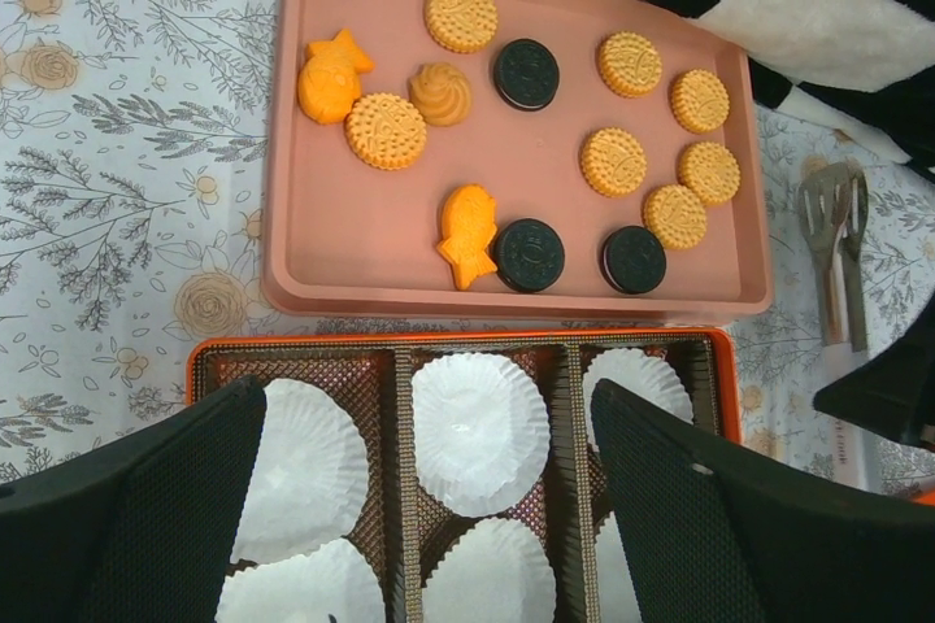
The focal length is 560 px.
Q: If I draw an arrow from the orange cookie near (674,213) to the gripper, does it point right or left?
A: Left
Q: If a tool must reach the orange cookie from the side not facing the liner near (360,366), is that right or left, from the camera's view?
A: Right
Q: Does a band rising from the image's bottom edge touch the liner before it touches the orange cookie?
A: Yes
